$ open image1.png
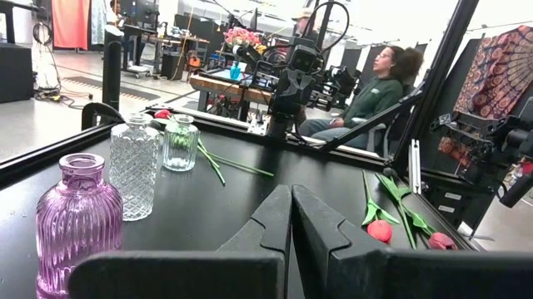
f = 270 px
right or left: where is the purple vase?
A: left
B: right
A

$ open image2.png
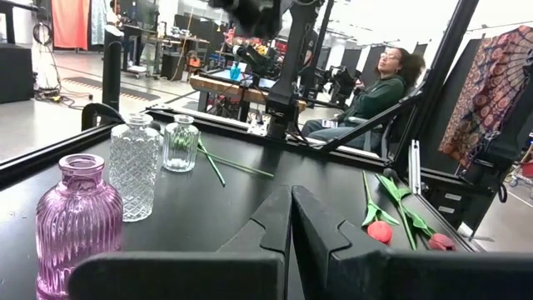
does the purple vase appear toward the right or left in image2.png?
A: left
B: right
A

